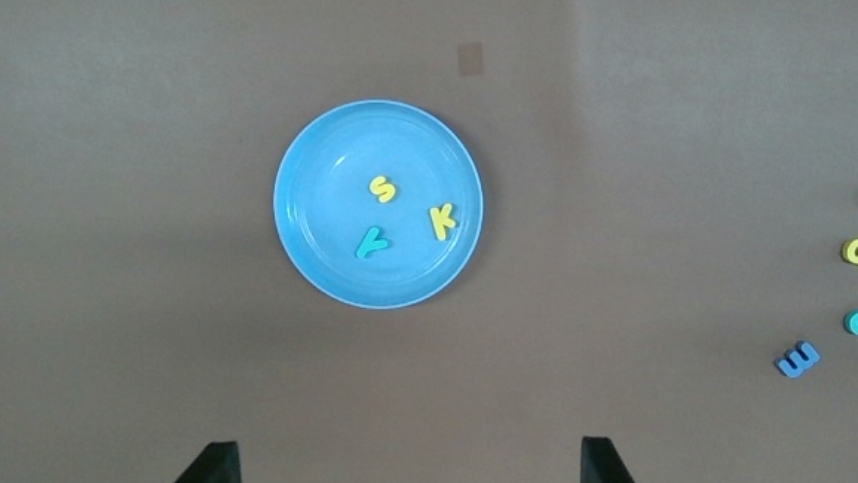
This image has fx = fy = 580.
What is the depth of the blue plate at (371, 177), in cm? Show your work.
Actual size ~ 19.7 cm
Opposite edges: (332, 110), (425, 297)
Apparent size = sqrt((425 - 332)**2 + (297 - 110)**2) = 209 px
Depth = focal length * actual size / apparent size = 580 * 19.7 / 209 = 54.7 cm
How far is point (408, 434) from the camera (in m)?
0.600
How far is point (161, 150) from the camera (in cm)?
56.3
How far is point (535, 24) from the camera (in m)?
0.535
